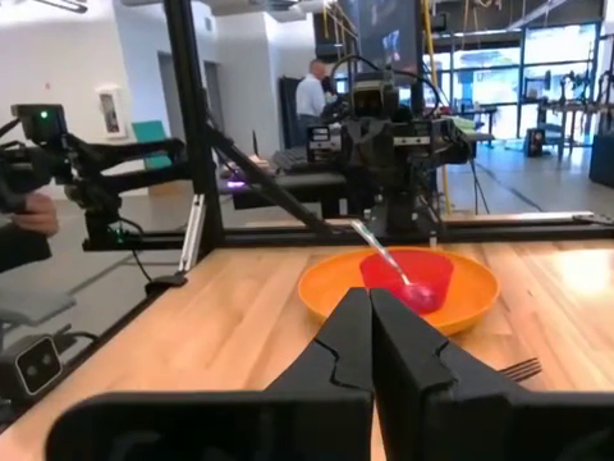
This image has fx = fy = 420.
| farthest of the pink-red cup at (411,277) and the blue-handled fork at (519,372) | pink-red cup |
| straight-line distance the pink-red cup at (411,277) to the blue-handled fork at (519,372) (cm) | 19.0 |
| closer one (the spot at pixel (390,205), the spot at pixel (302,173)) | spot at pixel (390,205) |
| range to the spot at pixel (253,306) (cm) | 55.8 |
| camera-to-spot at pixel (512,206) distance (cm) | 361.1 |
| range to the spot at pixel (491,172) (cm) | 485.5 |
